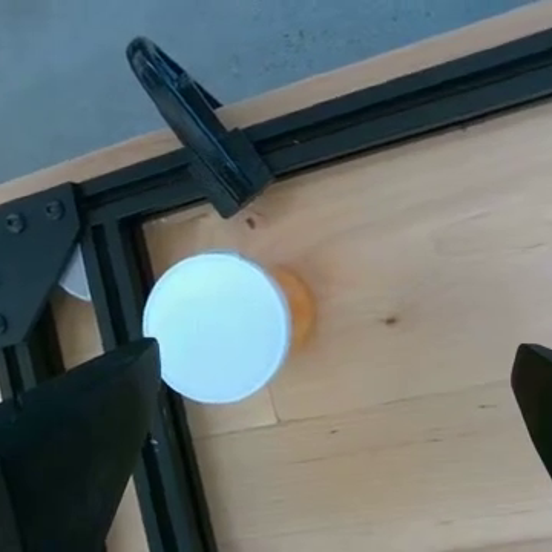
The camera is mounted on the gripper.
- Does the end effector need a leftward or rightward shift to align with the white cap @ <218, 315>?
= left
